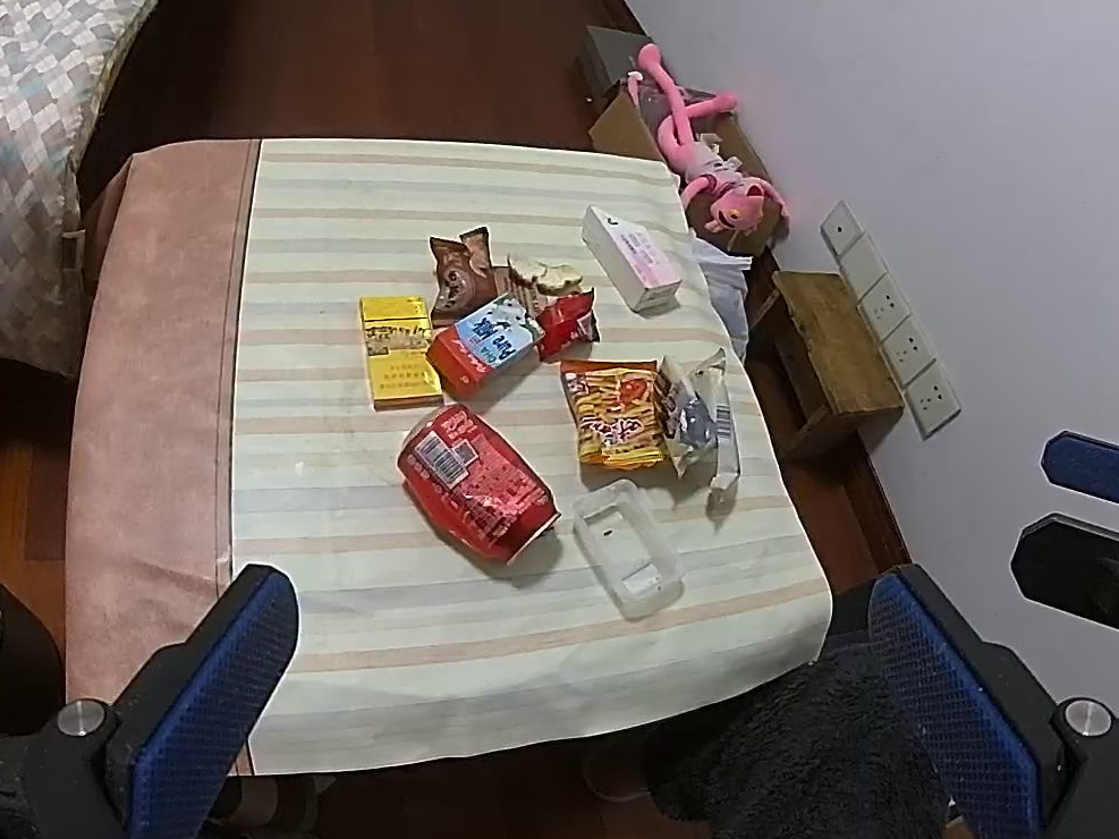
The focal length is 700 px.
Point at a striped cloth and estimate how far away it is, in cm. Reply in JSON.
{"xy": [463, 653], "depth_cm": 44.1}
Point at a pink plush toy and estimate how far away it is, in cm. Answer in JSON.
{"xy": [706, 154], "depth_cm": 125.9}
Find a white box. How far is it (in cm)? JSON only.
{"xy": [635, 259], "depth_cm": 65.3}
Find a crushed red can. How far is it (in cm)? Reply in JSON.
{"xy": [476, 485], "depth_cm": 45.7}
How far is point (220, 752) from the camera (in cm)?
7.6
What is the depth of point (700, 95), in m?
1.43
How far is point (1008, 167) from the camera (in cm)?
86.1
